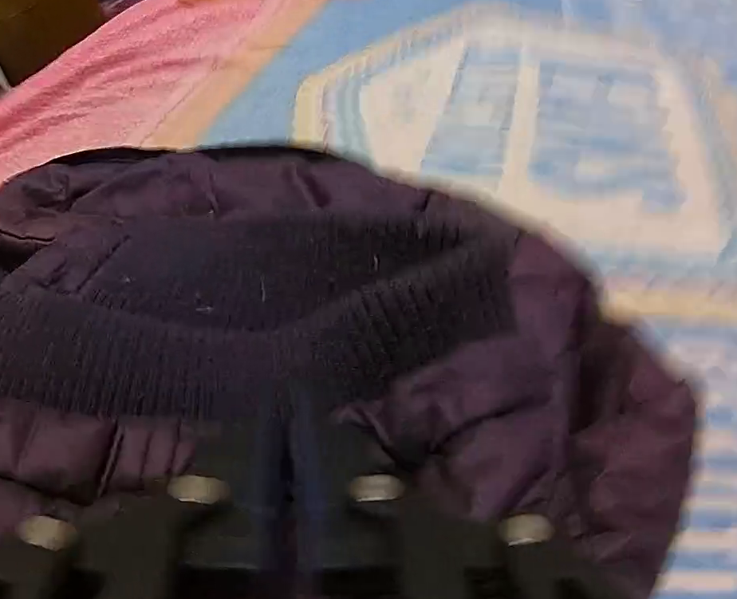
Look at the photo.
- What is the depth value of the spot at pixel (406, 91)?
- Close to 0.308 metres.
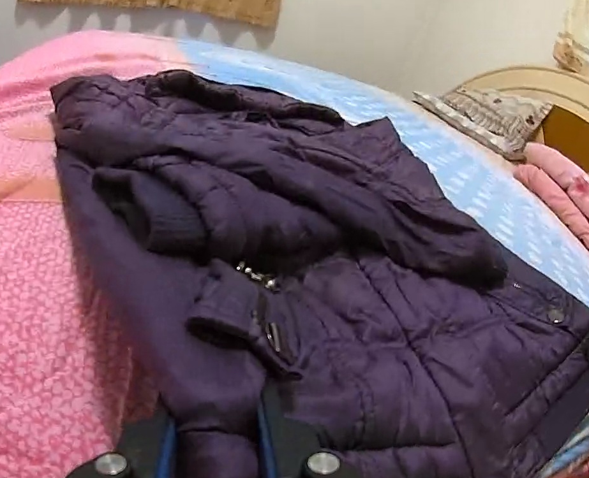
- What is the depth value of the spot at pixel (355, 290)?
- Close to 0.196 metres.
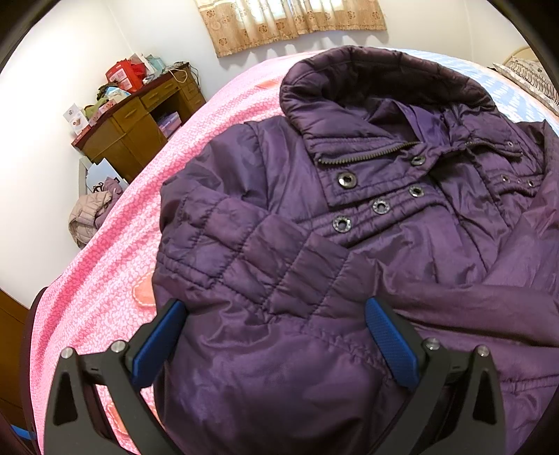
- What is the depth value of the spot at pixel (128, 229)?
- Close to 0.188 metres.
